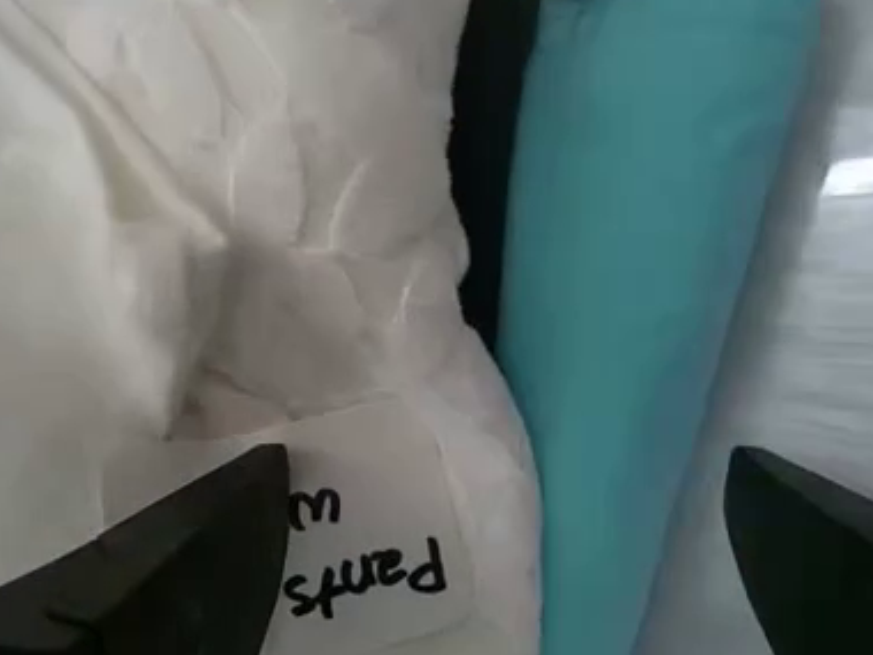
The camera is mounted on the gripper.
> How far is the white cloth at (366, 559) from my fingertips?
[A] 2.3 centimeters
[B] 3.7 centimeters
A
